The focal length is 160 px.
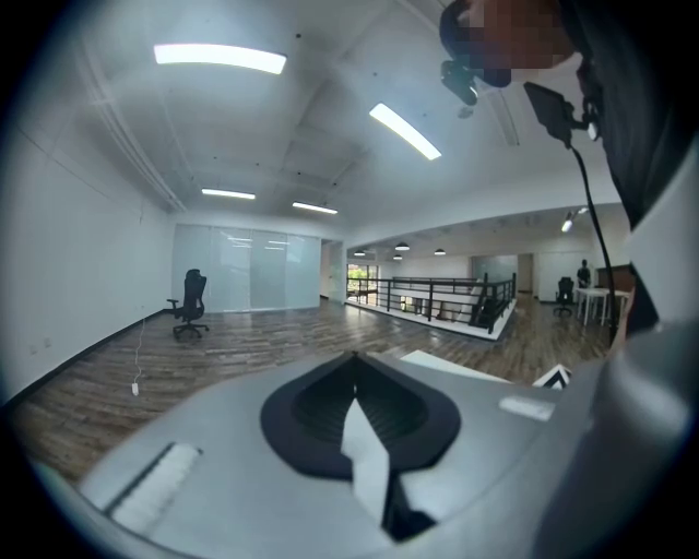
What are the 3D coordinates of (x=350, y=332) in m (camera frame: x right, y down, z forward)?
(-0.001, 1.003, 2.895)

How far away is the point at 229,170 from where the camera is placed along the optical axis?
2.82 m

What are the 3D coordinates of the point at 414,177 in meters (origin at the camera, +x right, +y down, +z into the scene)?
(1.440, -2.239, 3.237)

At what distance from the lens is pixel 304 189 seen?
405.2 centimetres

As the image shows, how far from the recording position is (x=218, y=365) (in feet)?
4.81

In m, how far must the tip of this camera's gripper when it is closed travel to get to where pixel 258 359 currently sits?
2.23

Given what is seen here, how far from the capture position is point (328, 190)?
4.02 meters

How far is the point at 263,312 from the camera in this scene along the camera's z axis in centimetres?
384.5

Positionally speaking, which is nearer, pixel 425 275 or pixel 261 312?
pixel 261 312

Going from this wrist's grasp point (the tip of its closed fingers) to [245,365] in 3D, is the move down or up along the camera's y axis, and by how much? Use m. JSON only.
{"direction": "down", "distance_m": 0.973}

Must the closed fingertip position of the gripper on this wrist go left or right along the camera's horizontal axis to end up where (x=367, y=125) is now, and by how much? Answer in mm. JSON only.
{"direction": "right", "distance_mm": 280}

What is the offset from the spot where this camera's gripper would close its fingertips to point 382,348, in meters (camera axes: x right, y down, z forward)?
(0.458, 0.974, 2.116)

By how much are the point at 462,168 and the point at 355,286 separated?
4.20 meters

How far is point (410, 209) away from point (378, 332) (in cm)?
278.3

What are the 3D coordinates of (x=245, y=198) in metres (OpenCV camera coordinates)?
(-2.782, -2.100, 3.711)

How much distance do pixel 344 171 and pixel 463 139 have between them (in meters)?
2.54

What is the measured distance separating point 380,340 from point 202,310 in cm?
297.4

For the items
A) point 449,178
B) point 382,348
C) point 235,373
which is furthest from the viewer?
point 449,178

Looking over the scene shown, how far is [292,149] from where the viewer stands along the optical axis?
8.769ft

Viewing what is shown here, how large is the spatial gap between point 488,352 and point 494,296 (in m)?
0.97

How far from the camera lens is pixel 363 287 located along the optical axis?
5.30 metres

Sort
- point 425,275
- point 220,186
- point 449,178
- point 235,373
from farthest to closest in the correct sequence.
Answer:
point 425,275 > point 220,186 > point 449,178 > point 235,373

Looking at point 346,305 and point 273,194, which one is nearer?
point 273,194

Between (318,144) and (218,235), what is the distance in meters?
3.15

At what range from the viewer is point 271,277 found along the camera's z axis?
4.17 m

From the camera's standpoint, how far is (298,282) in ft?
15.04

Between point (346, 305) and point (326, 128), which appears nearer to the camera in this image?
point (326, 128)
